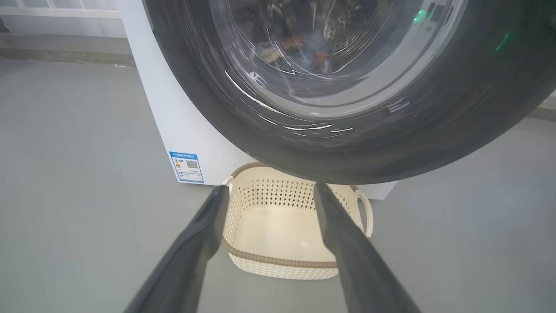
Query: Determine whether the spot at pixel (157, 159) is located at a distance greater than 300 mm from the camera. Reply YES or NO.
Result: YES
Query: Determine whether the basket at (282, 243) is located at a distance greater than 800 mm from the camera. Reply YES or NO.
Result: NO
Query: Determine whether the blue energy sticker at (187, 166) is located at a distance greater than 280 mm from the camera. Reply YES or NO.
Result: YES
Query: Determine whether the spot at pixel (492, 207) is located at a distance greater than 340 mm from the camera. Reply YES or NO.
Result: YES
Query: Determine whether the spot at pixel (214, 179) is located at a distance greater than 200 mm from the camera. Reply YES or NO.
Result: YES
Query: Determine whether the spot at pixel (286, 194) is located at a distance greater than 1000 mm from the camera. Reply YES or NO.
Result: NO
